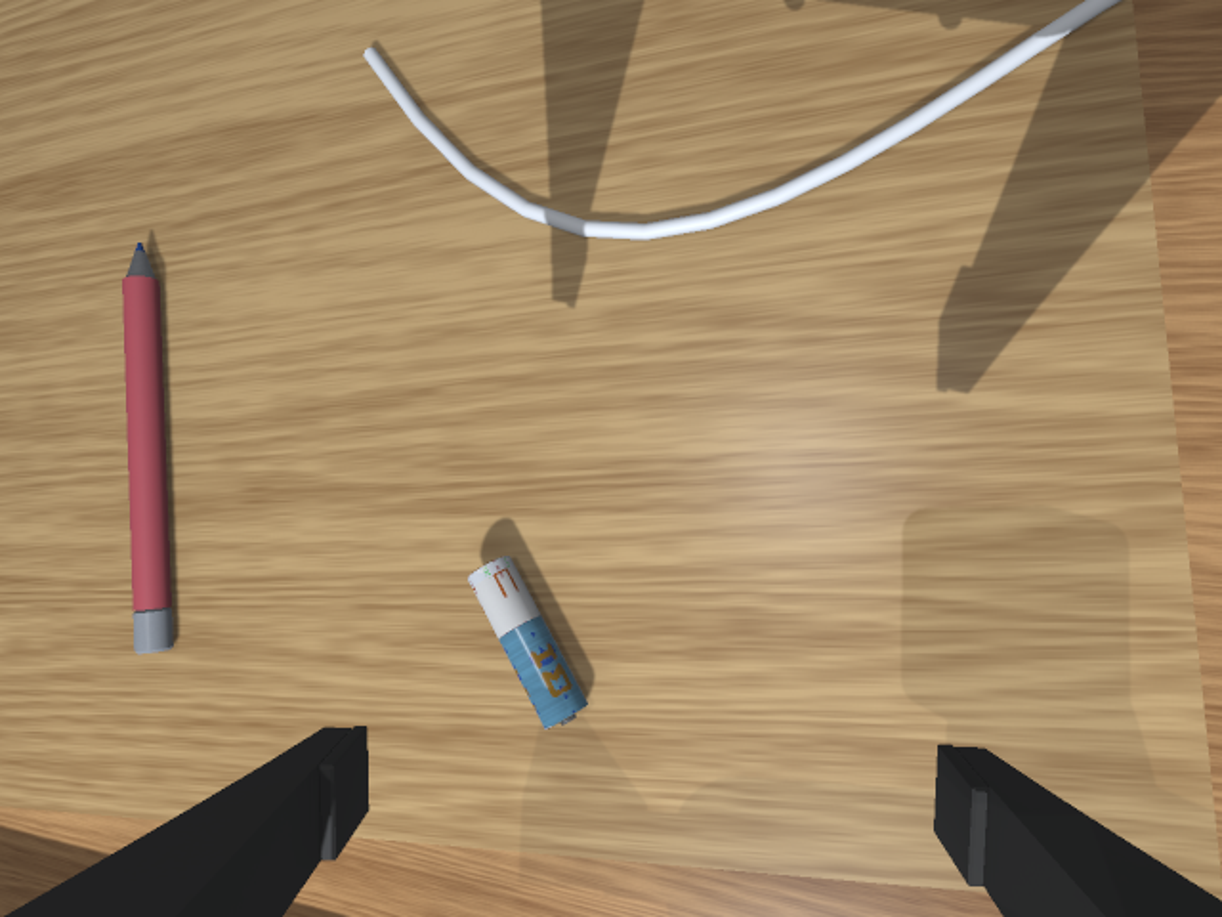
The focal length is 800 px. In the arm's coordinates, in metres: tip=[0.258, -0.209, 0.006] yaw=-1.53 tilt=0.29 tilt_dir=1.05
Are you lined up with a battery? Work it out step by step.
Battery: pixel (527, 642)
Where the gripper would land: (732, 673)
Offset right in the image ≈ -0.057 m
Offset up in the image ≈ 0.007 m
Image right, in the arm's axes = (cos(yaw), sin(yaw)) = (cos(-1.53), sin(-1.53)) = (0.041, -0.999)
Image up, in the arm's axes = (-sin(yaw), cos(yaw)) = (0.999, 0.041)
Move = offset right · image right + offset up · image up = -0.057 · (0.041, -0.999) + 0.007 · (0.999, 0.041) = (0.005, 0.057) m
Target = tip + move = (0.258, -0.209) + (0.005, 0.057) = (0.263, -0.152) m
Length of the move = √(0.005² + 0.057²) = 0.057 m
Lined up (within 0.02 m)? 0.057 ≥ 0.02, so no
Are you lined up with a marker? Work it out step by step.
Marker: pixel (147, 457)
Where the gripper would land: (732, 673)
Offset right in the image ≈ -0.205 m
Offset up in the image ≈ 0.061 m
Image right, in the arm's axes = (cos(yaw), sin(yaw)) = (cos(-1.53), sin(-1.53)) = (0.041, -0.999)
Image up, in the arm's axes = (-sin(yaw), cos(yaw)) = (0.999, 0.041)
Move = offset right · image right + offset up · image up = -0.205 · (0.041, -0.999) + 0.061 · (0.999, 0.041) = (0.053, 0.207) m
Target = tip + move = (0.258, -0.209) + (0.053, 0.207) = (0.311, -0.002) m
Length of the move = √(0.053² + 0.207²) = 0.214 m
Lined up (within 0.02 m)? 0.214 ≥ 0.02, so no
